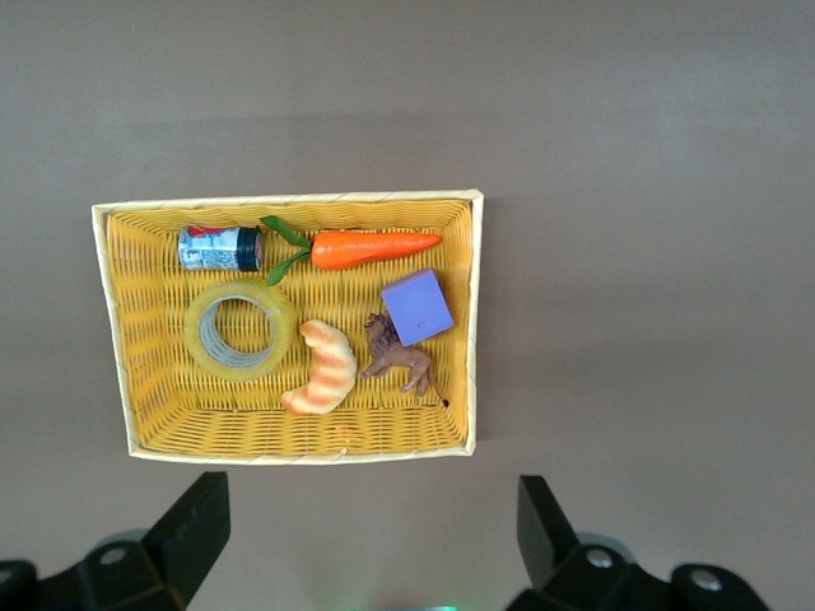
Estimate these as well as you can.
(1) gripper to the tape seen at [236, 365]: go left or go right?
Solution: left
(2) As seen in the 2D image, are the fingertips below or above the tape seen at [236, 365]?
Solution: below
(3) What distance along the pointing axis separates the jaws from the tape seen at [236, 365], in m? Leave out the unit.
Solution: 0.378
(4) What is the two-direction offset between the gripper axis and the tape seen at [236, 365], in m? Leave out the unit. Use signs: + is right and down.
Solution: -0.178, 0.049
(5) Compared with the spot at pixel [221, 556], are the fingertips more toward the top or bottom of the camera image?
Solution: top
